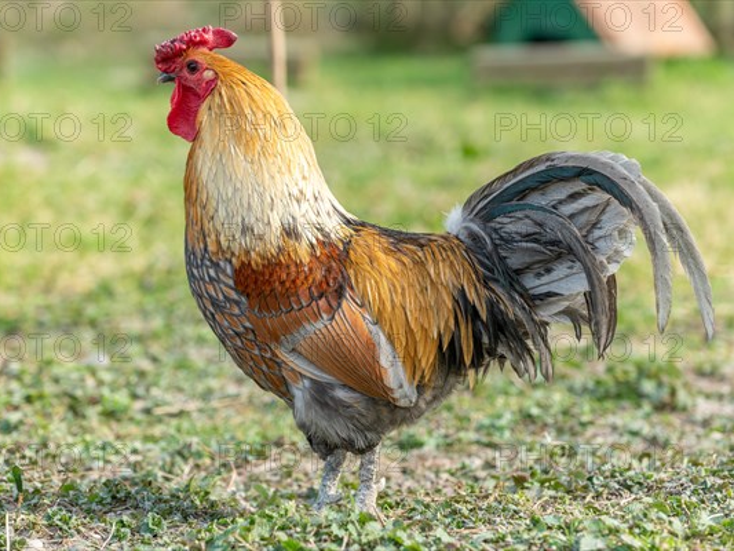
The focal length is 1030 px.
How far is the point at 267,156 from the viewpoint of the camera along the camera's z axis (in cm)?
391

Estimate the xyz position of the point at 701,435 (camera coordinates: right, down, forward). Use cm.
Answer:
(177, 85, 545)

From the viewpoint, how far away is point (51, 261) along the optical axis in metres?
8.51

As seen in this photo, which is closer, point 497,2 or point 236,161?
point 236,161

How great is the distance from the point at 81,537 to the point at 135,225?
5690 millimetres

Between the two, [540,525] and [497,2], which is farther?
[497,2]

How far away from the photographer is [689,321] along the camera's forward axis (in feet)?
24.3

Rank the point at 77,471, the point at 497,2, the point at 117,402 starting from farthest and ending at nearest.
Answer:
the point at 497,2, the point at 117,402, the point at 77,471

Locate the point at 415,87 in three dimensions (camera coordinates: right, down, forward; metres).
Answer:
(0.80, -3.12, 17.07)

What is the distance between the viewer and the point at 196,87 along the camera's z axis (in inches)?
157

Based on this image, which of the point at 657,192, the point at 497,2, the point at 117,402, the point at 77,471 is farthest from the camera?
the point at 497,2

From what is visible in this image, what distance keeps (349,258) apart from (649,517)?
149 centimetres

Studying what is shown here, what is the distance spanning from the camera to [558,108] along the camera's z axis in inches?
567

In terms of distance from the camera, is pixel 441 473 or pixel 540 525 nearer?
pixel 540 525

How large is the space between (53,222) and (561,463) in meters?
5.94

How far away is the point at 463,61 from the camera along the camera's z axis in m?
20.9

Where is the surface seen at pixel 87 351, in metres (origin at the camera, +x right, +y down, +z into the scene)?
(-1.84, 0.50, 6.76)

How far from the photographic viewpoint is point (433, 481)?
16.3 feet

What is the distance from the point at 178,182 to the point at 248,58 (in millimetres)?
6821

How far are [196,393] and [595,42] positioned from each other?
12566mm

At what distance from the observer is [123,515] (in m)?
4.25

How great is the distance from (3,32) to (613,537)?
22659mm

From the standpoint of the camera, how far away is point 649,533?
3.60m
